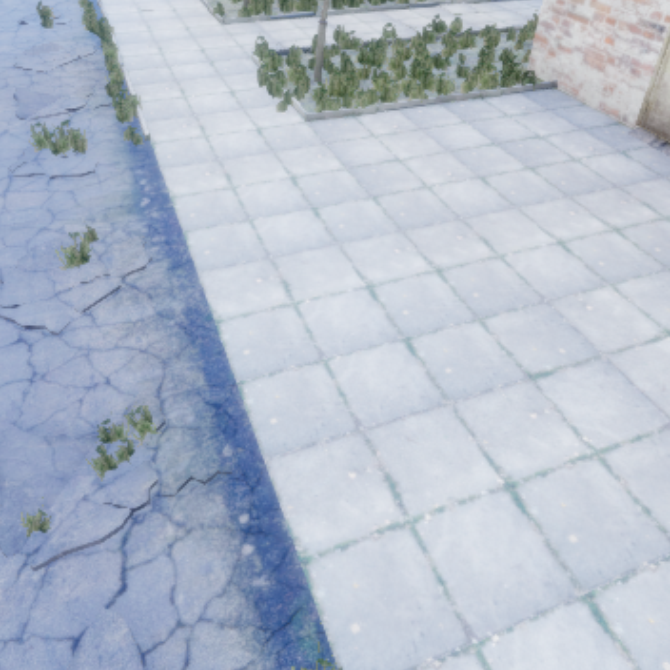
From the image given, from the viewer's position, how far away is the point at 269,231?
340 inches

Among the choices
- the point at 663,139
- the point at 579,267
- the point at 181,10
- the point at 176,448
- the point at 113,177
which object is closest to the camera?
the point at 176,448

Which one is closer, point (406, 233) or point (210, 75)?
point (406, 233)

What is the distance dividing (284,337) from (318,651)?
3234mm

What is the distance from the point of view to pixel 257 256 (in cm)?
821

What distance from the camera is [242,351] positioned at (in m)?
6.92

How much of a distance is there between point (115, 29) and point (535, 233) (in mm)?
12959

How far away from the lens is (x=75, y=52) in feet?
45.6

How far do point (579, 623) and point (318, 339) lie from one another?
140 inches

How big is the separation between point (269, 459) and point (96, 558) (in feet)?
5.38

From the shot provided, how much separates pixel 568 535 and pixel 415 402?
5.83ft

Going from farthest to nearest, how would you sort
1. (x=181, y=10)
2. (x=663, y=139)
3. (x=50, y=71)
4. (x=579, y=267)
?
(x=181, y=10), (x=50, y=71), (x=663, y=139), (x=579, y=267)

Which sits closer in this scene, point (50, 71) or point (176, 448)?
point (176, 448)

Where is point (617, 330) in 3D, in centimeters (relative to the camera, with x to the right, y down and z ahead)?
(334, -11, 746)

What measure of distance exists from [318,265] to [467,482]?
347 centimetres

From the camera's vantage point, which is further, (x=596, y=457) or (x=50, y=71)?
(x=50, y=71)

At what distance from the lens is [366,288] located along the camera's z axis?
25.6ft

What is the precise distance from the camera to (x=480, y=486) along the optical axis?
5867mm

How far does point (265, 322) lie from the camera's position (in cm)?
727

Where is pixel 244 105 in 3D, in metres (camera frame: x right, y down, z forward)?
(-1.87, -4.73, 11.89)

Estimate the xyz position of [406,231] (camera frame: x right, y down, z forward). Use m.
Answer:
(1.03, -1.54, 8.79)

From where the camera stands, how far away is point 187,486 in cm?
570

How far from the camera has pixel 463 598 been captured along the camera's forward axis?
16.9 ft
